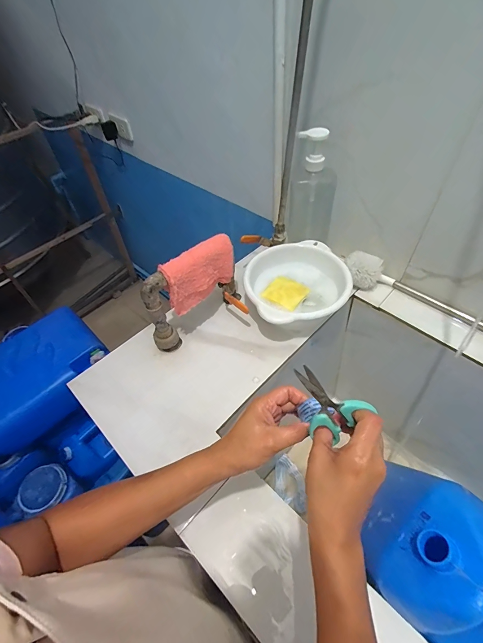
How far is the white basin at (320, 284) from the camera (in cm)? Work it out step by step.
Endpoints: (243, 285), (353, 285)
Real size ~ 22.3 cm
Size in pixels = 353 - 243 = 110 px
Focal length ~ 320 px
Depth = focal length * real size / size in pixels = 320 * 22.3 / 110 = 64.9 cm
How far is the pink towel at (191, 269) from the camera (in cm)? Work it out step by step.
Endpoints: (168, 291), (234, 255)
Real size ~ 13.5 cm
Size in pixels = sqrt((234 - 168)**2 + (291 - 255)**2) = 75 px
Depth = focal length * real size / size in pixels = 320 * 13.5 / 75 = 57.6 cm
